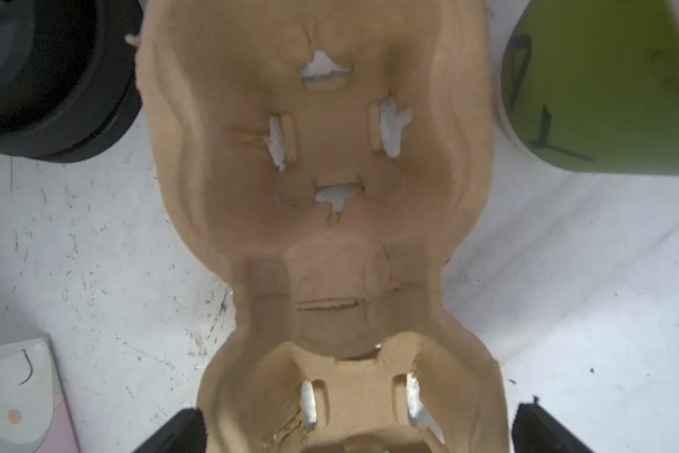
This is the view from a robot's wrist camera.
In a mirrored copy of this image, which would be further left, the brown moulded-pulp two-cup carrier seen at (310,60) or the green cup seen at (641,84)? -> the green cup
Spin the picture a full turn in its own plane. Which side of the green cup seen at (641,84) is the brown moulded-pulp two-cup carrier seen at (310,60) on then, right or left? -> left
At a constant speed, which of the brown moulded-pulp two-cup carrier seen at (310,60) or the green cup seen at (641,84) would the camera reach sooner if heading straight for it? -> the green cup
